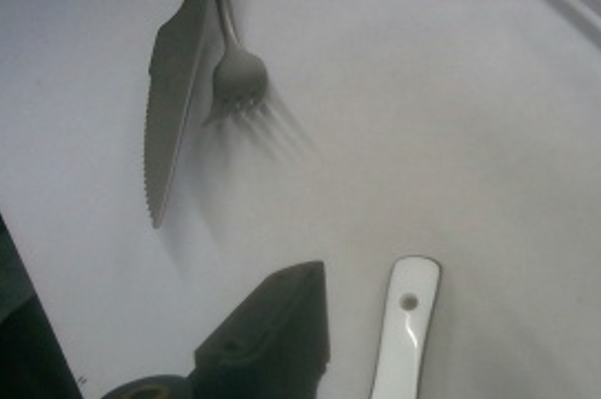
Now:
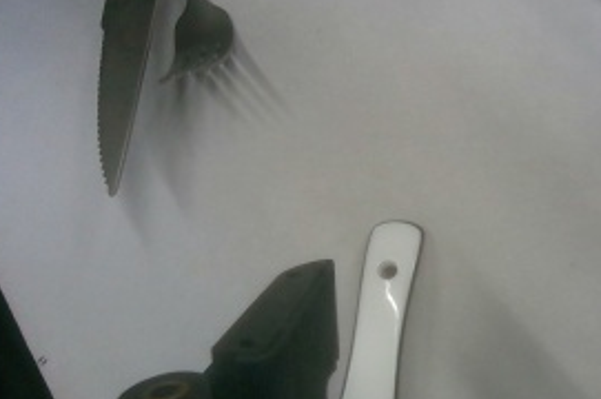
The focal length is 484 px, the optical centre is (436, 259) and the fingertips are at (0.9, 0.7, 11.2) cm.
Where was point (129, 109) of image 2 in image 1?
[173, 147]
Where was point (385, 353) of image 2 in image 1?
[407, 380]
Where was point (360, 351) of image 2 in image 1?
[382, 380]
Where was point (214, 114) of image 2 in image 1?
[249, 155]
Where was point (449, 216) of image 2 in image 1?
[466, 253]
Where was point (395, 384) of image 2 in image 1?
out of view
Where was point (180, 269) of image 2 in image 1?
[214, 296]
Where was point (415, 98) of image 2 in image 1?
[435, 142]
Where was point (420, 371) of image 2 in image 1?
[437, 397]
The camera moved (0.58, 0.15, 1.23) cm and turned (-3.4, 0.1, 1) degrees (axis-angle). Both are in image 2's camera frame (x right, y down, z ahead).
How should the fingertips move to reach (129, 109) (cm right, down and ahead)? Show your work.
Match in image 1: (173, 147)
Lens distortion: small
With the camera's turn undone = (173, 147) rotated by (3.4, -0.1, -1) degrees = (166, 121)
Parallax in x = 166 - 129 = 37 px
Pixels from centre = 166 - 436 = -270 px
Depth = (focal length × move right - pixels from centre × move ahead) / parallax = (484 × 0.58 - (-270) × 1.23) / 37 = (280.72 - (-332.1)) / 37 = 612.82 / 37 = 16.6 cm
Right of the camera = (x - centre x) × depth / focal length = (129 - 436) × 16.6 / 484 = -10.5 cm
Down from the camera = (y - centre y) × depth / focal length = (109 - 259) × 16.6 / 484 = -5.1 cm
Offset = (right, down, depth) - fingertips = (-10.5, -5.1, 16.6) - (0.9, 0.7, 11.2) = (-11.4, -5.8, 5.4) cm
Would the fingertips close on that exact spot? no
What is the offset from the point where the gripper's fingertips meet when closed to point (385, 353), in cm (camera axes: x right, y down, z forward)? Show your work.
Match in image 1: (407, 380)
Lens distortion: small
With the camera's turn undone = (407, 380) rotated by (3.4, -0.1, -1) degrees = (408, 350)
Parallax in x = 408 - 385 = 23 px
Pixels from centre = 408 - 436 = -28 px
Depth = (focal length × move right - pixels from centre × move ahead) / parallax = (484 × 0.58 - (-28) × 1.23) / 23 = (280.72 - (-34.44)) / 23 = 315.16 / 23 = 13.7 cm
Right of the camera = (x - centre x) × depth / focal length = (385 - 436) × 13.7 / 484 = -1.4 cm
Down from the camera = (y - centre y) × depth / focal length = (353 - 259) × 13.7 / 484 = 2.7 cm
Offset = (right, down, depth) - fingertips = (-1.4, 2.7, 13.7) - (0.9, 0.7, 11.2) = (-2.3, 2.0, 2.5) cm
Would the fingertips close on that exact spot? no
